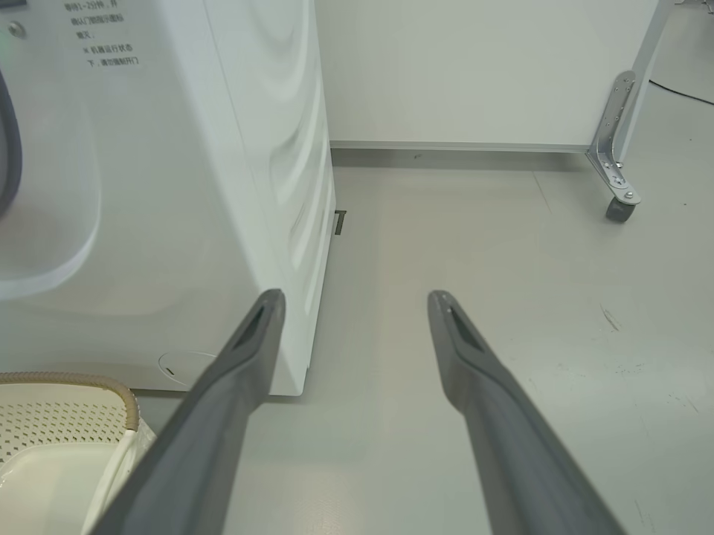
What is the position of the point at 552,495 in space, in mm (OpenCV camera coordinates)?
(29, 34, 55)

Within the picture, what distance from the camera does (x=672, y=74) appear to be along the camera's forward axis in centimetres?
126.2

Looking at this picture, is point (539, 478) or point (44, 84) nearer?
point (539, 478)

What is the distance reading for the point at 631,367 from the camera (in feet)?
1.651

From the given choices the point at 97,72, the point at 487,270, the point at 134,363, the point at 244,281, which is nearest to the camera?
the point at 97,72

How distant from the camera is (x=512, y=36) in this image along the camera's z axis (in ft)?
2.158

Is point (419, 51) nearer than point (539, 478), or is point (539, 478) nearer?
point (539, 478)

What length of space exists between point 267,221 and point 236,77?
11.7cm

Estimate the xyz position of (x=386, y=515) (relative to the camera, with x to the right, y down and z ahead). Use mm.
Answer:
(32, 265, 385)

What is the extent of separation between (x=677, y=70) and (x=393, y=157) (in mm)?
1197

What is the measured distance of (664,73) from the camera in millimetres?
1275

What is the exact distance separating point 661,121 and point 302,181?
1.132 metres

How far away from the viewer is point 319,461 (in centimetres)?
42.5

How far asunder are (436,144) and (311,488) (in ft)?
2.330

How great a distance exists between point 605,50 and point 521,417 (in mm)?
844

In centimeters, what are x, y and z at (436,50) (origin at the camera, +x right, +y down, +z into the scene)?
(15.0, -41.0, 68.6)

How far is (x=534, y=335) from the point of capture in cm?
54.6

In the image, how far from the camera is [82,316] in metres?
0.345

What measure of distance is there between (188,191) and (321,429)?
0.341 meters

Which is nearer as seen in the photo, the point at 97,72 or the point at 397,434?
the point at 97,72

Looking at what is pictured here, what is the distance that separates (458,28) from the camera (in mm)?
657

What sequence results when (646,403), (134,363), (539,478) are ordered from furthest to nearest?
1. (646,403)
2. (134,363)
3. (539,478)

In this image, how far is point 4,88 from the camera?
20.5cm
